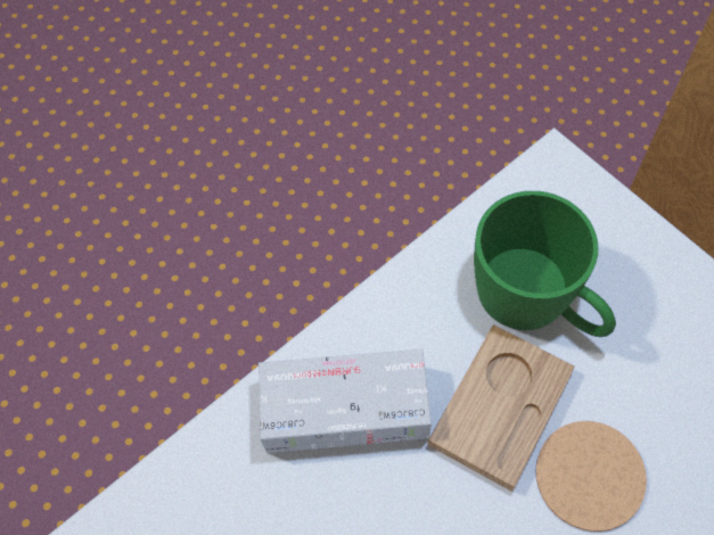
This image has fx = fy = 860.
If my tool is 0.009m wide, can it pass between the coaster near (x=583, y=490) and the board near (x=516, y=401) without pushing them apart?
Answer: No
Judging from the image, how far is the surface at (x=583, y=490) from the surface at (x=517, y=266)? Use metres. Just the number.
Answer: 0.198
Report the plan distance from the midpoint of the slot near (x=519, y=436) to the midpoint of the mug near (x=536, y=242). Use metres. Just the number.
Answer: 0.137
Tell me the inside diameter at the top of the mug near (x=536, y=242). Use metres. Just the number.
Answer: 0.088
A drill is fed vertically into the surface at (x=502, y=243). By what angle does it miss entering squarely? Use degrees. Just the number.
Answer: 81
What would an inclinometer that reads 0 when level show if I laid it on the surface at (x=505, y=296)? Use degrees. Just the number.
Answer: 88
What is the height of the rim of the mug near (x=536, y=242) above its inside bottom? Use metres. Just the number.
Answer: 0.078
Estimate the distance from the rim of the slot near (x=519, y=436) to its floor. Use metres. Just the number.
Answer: 0.006
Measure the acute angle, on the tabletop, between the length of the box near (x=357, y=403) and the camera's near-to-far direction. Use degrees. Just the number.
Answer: 90
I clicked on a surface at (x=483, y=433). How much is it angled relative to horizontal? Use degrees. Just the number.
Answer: 0
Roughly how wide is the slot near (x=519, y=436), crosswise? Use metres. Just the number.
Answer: 0.014
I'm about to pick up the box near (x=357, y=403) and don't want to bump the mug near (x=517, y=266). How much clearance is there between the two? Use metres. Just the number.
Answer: 0.069
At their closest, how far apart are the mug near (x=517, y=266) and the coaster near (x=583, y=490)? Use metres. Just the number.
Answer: 0.068
